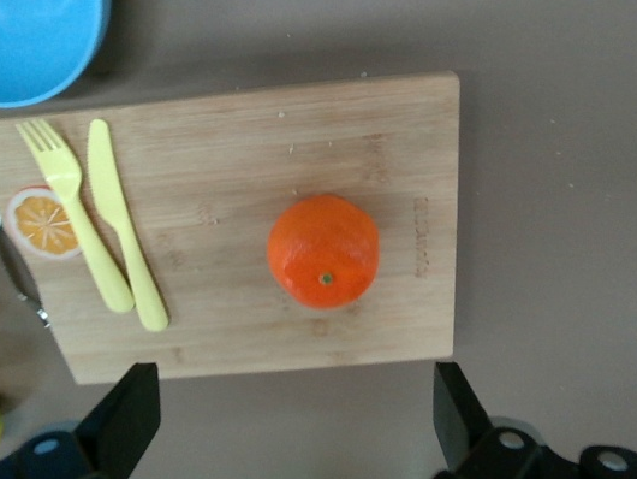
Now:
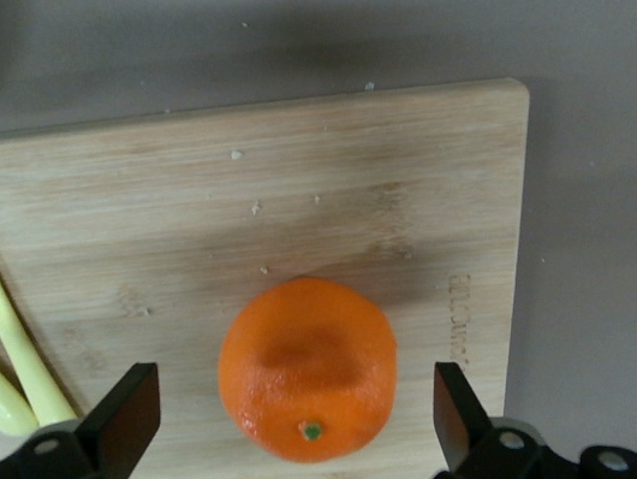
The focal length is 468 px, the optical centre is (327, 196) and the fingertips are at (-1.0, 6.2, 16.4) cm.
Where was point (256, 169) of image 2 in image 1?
[293, 124]
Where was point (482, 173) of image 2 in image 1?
[432, 129]
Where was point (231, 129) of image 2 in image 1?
[279, 98]
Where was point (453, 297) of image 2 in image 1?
[417, 214]
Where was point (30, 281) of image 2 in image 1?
[143, 198]
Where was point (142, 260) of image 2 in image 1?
[216, 184]
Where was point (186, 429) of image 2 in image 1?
[234, 313]
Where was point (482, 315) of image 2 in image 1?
[436, 228]
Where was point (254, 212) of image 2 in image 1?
[290, 152]
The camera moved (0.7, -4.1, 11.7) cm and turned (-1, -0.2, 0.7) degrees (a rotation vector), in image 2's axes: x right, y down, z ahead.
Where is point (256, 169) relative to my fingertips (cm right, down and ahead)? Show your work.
Match in image 1: (293, 124)
Lens distortion: small
With the camera's turn undone = (293, 124) rotated by (1, 0.2, -0.7) degrees = (294, 116)
Disparity in y = 116 − 169 = -53 px
Pixels from centre = 116 − 196 = -80 px
Depth = (focal length × move down − pixels from centre × move ahead) / disparity = (468 × (-4.1) − (-80) × 11.7) / (-53) = (-1918.8 − (-936)) / (-53) = -982.8 / (-53) = 18.5 cm
Right of the camera = (x − centre x) × depth / focal length = (256 − 327) × 18.5 / 468 = -2.8 cm
Down from the camera = (y − centre y) × depth / focal length = (169 − 196) × 18.5 / 468 = -1.1 cm
From the fingertips = (right, down, depth) − fingertips = (-2.8, -1.1, 18.5) − (-1.0, 6.2, 16.4) = (-1.8, -7.3, 2.1) cm
Is that point where the fingertips would close? no
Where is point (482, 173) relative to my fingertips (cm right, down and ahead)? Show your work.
Match in image 1: (432, 129)
Lens distortion: small
With the camera's turn undone = (432, 129) rotated by (1, 0.2, -0.7) degrees = (433, 119)
Disparity in y = 119 − 173 = -54 px
Pixels from centre = 119 − 196 = -77 px
Depth = (focal length × move down − pixels from centre × move ahead) / disparity = (468 × (-4.1) − (-77) × 11.7) / (-54) = (-1918.8 − (-900.9)) / (-54) = -1017.9 / (-54) = 18.8 cm
Right of the camera = (x − centre x) × depth / focal length = (482 − 327) × 18.8 / 468 = 6.2 cm
Down from the camera = (y − centre y) × depth / focal length = (173 − 196) × 18.8 / 468 = -0.9 cm
From the fingertips = (right, down, depth) − fingertips = (6.2, -0.9, 18.8) − (-1.0, 6.2, 16.4) = (7.2, -7.1, 2.4) cm
Is that point where the fingertips would close? no
